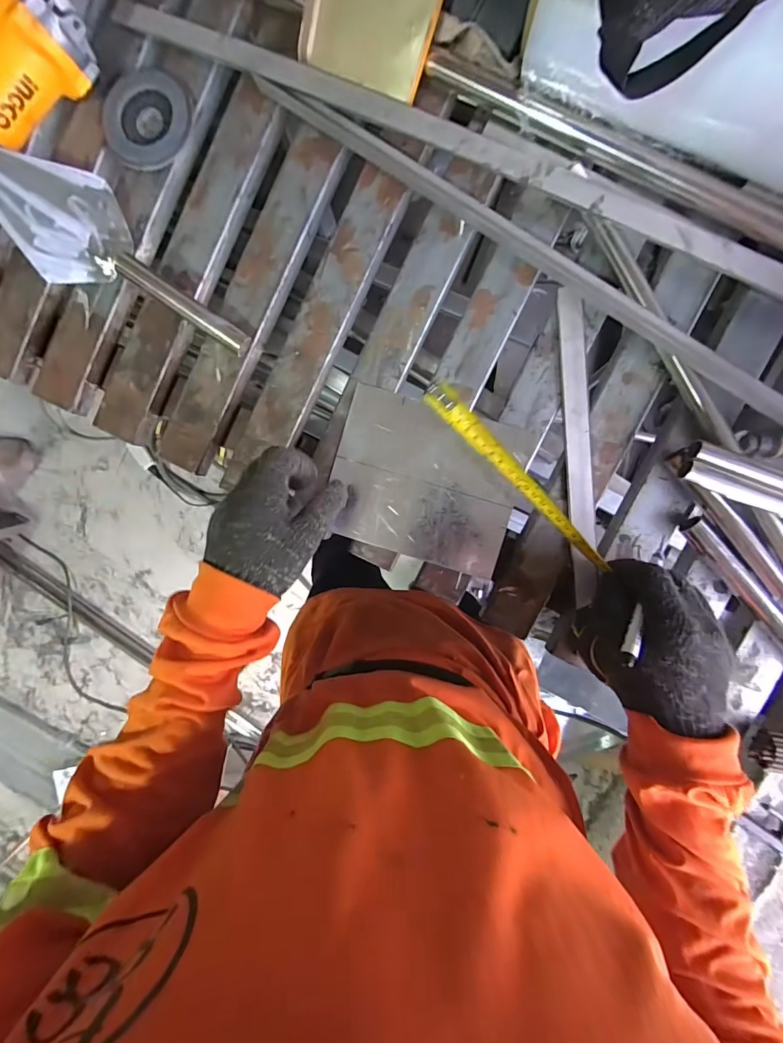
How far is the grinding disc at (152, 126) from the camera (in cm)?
42.4
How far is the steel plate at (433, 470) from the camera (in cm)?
43.0
